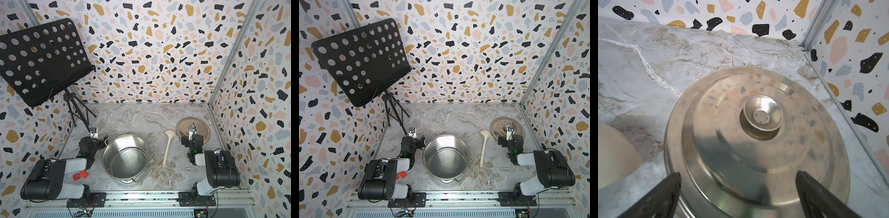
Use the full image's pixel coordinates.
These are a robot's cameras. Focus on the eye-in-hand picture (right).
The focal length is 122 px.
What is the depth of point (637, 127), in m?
0.162
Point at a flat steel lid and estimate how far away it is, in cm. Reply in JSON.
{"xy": [756, 132], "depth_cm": 16.0}
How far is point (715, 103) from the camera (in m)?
0.194
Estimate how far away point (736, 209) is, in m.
0.121
